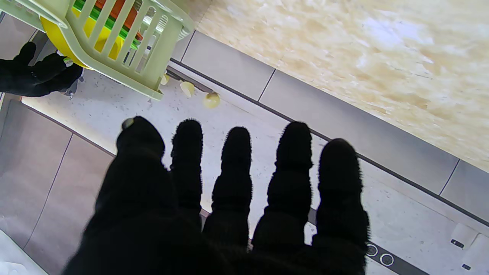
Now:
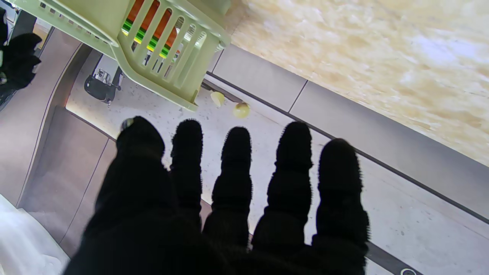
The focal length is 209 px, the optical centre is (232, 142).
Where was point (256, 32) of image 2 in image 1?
[222, 18]
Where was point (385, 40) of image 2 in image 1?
[339, 24]
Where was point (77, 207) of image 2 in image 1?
[41, 208]
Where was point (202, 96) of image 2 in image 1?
[171, 86]
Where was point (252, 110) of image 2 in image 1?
[222, 100]
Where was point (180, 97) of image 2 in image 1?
[143, 84]
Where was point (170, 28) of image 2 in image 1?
[128, 8]
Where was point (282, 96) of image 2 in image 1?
[251, 84]
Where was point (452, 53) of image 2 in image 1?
[397, 35]
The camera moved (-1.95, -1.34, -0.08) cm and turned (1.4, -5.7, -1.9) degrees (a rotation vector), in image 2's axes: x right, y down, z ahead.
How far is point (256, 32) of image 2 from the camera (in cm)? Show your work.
In image 1: (222, 18)
Lens distortion: small
Without the rotation = (222, 18) rotated by (-1.4, 5.7, 1.9) degrees = (247, 25)
Parallax in x = 247 − 256 = -9 px, too small to triangulate
Depth ≈ 40.2 cm
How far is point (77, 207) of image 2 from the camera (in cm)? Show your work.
In image 1: (41, 208)
Lens distortion: small
Without the rotation = (41, 208) rotated by (-1.4, 5.7, 1.9) degrees = (73, 203)
Parallax in x = 73 − 77 = -4 px, too small to triangulate
Depth ≈ 72.3 cm
